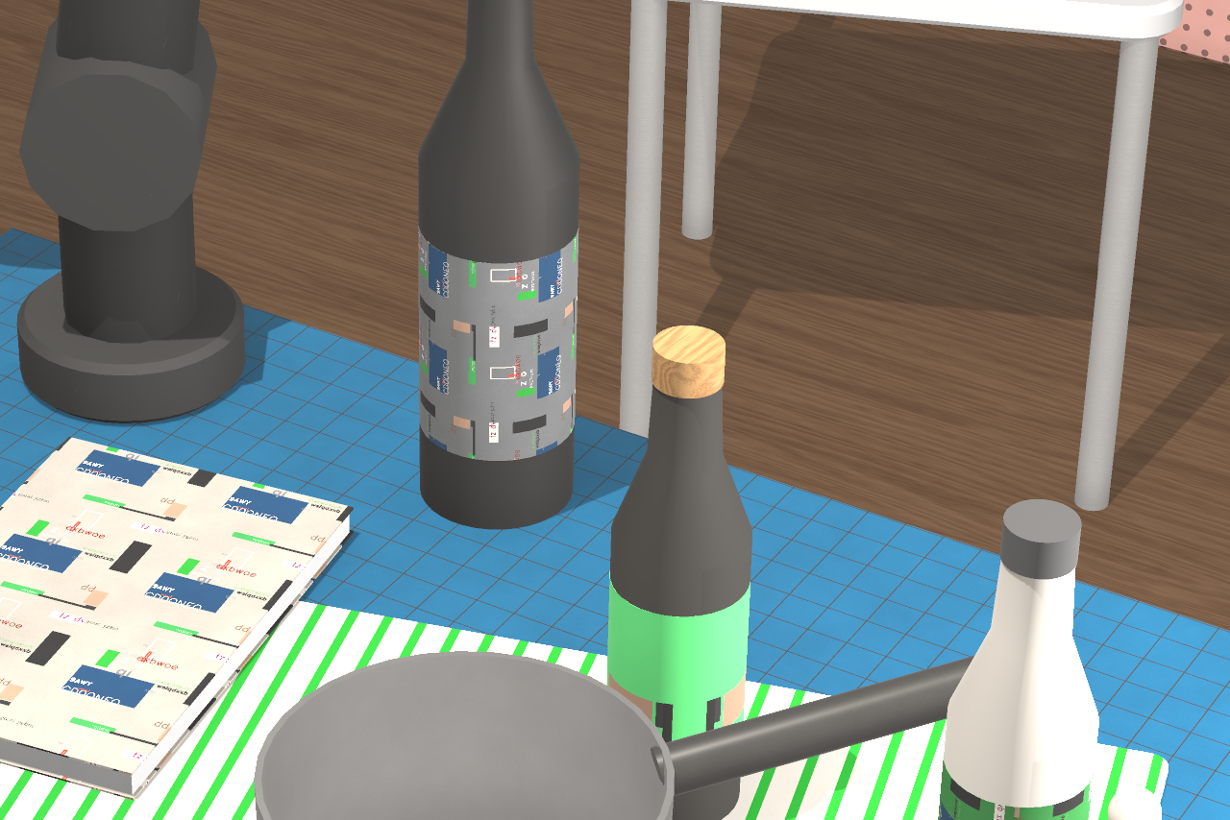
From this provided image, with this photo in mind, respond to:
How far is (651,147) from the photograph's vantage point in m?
3.091

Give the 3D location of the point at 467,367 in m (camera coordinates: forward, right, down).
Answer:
(1.853, -0.070, -0.020)

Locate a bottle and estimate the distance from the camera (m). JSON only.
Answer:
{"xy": [683, 564], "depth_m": 1.627}

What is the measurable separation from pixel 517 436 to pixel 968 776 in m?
0.403

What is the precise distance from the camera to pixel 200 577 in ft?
6.006

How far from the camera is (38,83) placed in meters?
1.906

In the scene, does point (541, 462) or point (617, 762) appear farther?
point (541, 462)

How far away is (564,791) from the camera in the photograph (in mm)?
1670

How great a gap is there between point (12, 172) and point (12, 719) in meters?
1.966

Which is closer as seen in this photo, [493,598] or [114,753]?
[114,753]

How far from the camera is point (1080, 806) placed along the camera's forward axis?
5.086ft

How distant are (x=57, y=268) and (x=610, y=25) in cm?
187.7

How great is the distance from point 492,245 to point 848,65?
2.089 metres

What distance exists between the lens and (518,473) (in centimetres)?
188.4

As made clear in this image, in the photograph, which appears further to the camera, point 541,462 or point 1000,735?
point 541,462

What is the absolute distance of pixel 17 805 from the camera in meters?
1.707

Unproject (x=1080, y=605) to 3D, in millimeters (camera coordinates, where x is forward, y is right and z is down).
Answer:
(1857, 221, 93)

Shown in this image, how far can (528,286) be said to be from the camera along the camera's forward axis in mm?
1830
